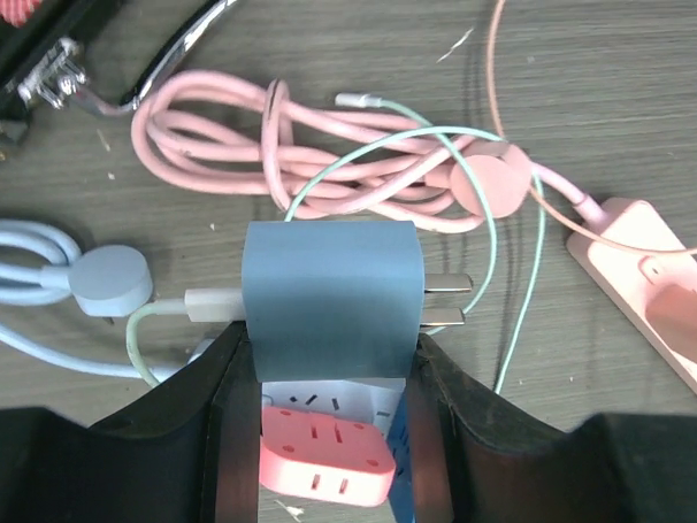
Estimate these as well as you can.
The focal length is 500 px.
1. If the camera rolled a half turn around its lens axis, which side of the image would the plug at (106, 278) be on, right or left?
right
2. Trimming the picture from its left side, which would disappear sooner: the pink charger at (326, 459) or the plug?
the plug
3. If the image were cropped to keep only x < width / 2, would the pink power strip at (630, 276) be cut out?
yes
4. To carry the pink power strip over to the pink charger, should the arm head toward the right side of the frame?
no
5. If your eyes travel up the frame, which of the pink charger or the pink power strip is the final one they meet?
the pink power strip
